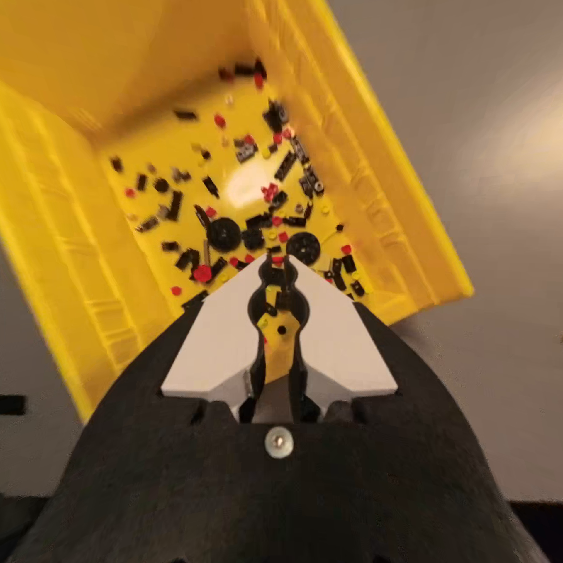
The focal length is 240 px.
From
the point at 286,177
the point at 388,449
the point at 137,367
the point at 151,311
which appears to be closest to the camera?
the point at 388,449

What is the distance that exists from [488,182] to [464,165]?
27mm

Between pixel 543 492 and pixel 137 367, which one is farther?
pixel 543 492

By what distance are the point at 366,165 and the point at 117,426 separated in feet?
0.55

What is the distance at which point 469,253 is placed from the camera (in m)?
0.22

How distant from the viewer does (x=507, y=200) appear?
217 mm

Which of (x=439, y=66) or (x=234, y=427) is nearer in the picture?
(x=234, y=427)

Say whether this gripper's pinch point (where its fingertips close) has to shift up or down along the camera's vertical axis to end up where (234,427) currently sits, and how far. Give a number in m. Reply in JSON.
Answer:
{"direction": "down", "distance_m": 0.048}

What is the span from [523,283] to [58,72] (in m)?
0.42

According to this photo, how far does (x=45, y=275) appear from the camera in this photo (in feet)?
0.45

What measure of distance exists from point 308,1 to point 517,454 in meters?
0.38

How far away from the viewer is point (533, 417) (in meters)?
0.21

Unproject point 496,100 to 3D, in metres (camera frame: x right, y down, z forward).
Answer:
(0.198, -0.167, 0.218)

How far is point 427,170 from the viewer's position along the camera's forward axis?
221 mm

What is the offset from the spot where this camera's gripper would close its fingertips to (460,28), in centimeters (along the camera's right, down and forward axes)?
(16.7, -22.0, 6.8)

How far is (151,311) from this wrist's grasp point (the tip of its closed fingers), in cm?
12.9

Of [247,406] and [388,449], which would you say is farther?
[247,406]

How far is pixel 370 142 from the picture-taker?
13.4 centimetres

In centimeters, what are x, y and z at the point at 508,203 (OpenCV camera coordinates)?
(20.8, -7.1, 21.6)

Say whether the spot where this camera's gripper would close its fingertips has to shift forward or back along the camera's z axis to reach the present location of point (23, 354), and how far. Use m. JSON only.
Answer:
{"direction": "forward", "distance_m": 0.083}

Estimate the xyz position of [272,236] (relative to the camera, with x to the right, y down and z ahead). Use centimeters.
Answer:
(-0.8, -4.2, 22.2)

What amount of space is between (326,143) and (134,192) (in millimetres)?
184

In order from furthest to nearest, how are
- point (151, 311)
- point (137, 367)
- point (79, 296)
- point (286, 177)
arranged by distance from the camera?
point (286, 177) > point (151, 311) > point (79, 296) > point (137, 367)

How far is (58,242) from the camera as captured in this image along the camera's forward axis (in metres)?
0.15

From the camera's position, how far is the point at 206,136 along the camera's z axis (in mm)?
227

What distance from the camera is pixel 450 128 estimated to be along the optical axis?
220 millimetres

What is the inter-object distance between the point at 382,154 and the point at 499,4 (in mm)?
253
